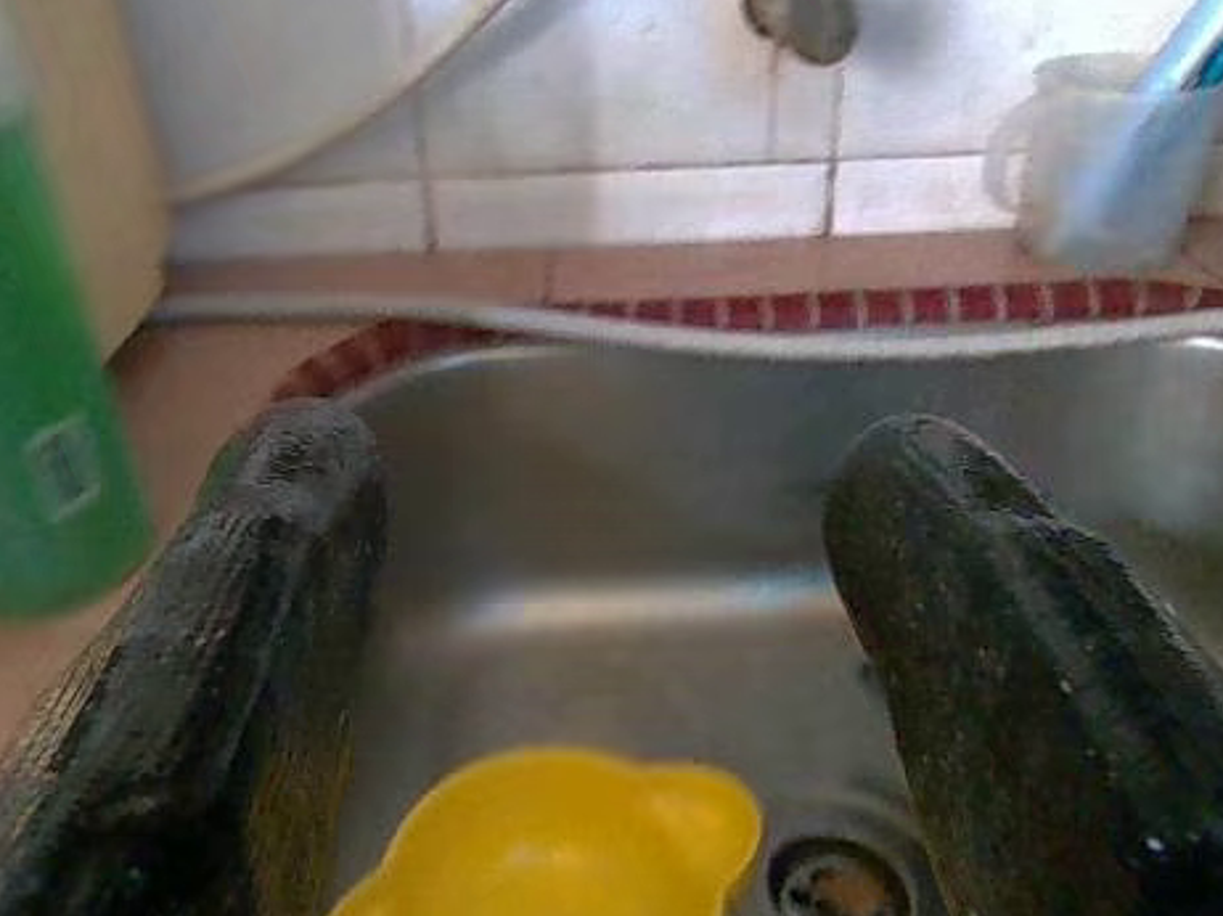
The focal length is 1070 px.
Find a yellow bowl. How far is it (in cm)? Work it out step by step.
Location: (538, 893)
Edge pixels: (356, 886), (739, 886)
Apparent size = 739 − 356 = 383 px
True size ≈ 11.7 cm
Distance = focal length × true size / apparent size = 1070 × 11.7 / 383 = 32.7 cm
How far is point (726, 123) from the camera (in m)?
0.482
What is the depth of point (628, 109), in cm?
47.9
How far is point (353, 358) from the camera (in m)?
0.429
